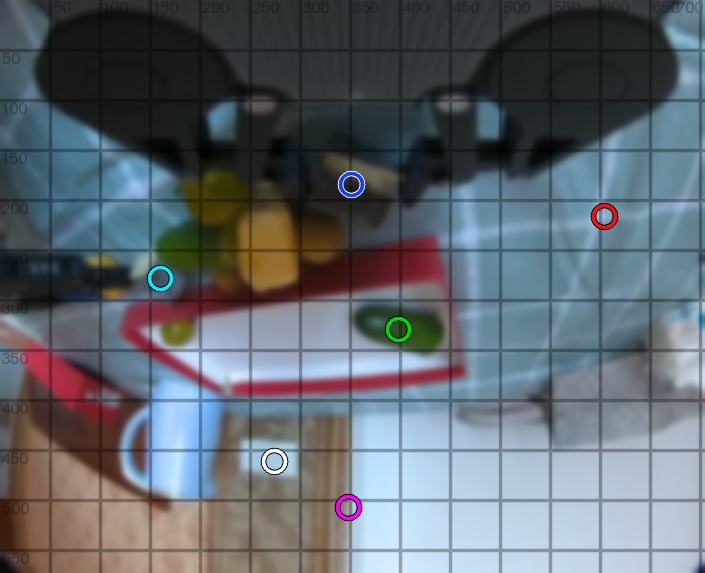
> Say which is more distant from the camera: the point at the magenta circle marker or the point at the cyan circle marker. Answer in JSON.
{"answer": "point at the magenta circle marker"}
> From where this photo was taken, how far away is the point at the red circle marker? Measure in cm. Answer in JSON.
{"answer_cm": 16.9}
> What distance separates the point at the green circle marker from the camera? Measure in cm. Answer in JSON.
{"answer_cm": 24.5}
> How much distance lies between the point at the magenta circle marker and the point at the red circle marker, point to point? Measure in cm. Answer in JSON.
{"answer_cm": 71.7}
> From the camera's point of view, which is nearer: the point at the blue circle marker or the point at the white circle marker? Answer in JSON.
{"answer": "point at the blue circle marker"}
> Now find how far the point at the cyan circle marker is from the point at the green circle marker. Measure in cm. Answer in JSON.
{"answer_cm": 17.6}
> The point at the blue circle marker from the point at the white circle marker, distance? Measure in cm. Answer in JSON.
{"answer_cm": 78.8}
